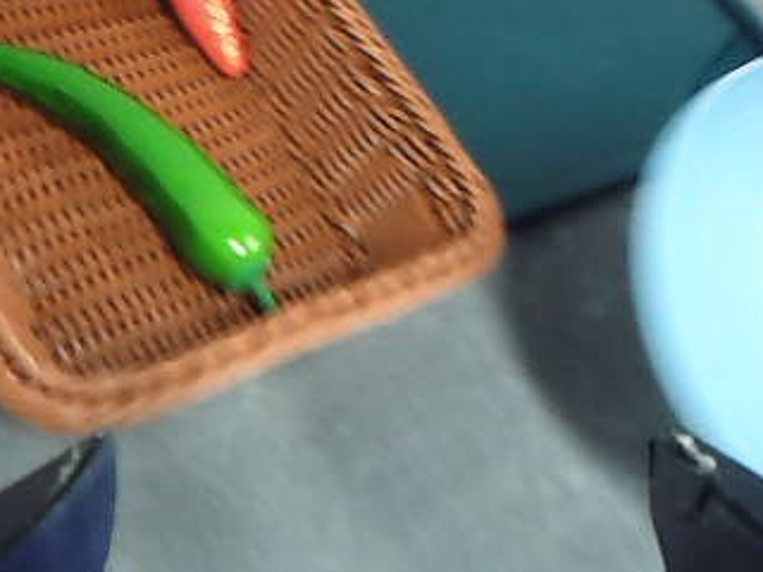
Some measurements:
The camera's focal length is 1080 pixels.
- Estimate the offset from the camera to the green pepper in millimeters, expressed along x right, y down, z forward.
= [-62, -9, 387]
